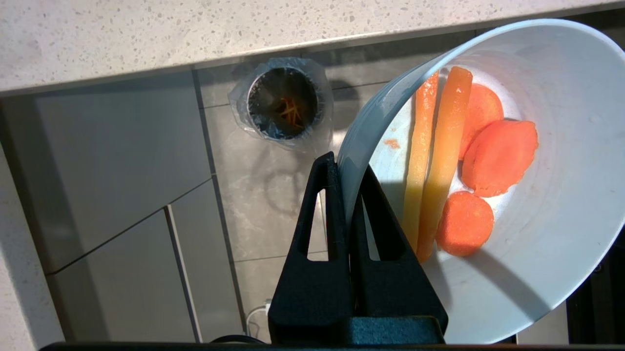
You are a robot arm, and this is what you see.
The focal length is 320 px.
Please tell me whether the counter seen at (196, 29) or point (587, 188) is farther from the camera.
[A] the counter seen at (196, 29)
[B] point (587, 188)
A
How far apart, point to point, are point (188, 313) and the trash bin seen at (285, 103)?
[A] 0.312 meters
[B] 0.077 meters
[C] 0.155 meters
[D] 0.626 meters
D
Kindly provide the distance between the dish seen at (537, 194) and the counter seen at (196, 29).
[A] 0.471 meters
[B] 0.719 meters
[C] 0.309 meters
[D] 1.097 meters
C
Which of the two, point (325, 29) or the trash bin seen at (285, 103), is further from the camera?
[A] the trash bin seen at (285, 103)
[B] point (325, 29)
A
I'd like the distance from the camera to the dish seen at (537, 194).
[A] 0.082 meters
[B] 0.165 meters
B
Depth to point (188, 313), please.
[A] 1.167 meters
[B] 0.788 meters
B
